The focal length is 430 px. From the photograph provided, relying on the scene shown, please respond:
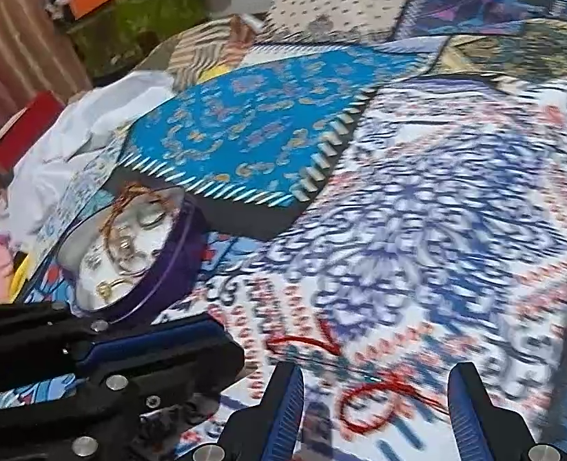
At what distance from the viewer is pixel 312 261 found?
17.3 cm

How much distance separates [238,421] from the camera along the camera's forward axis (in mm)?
91

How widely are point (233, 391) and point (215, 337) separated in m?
0.020

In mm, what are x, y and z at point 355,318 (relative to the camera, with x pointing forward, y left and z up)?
(151, -26, -32)

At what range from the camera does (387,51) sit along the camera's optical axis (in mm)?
424

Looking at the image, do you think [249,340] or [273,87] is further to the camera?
[273,87]

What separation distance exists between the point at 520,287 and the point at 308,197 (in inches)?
6.09

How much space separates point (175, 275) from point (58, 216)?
25.9cm

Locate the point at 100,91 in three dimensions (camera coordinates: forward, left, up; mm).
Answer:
(946, 463, 343)

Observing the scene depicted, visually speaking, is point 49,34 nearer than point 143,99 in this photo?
No

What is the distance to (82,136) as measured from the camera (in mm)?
793

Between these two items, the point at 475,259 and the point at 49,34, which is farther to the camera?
the point at 49,34

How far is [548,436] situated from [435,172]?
0.394 feet

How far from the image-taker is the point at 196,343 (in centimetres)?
14.6

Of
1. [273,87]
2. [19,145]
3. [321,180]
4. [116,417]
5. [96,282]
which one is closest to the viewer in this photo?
[116,417]

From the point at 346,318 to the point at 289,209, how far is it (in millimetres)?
121

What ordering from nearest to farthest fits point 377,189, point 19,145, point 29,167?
point 377,189 → point 29,167 → point 19,145

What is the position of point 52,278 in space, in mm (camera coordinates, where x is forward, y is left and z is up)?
(306, 189, -33)

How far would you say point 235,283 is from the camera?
181mm

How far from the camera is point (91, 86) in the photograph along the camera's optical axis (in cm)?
173.2

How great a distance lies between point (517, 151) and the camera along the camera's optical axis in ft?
0.578

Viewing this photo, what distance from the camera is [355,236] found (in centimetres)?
17.3

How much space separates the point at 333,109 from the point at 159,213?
14.7 cm
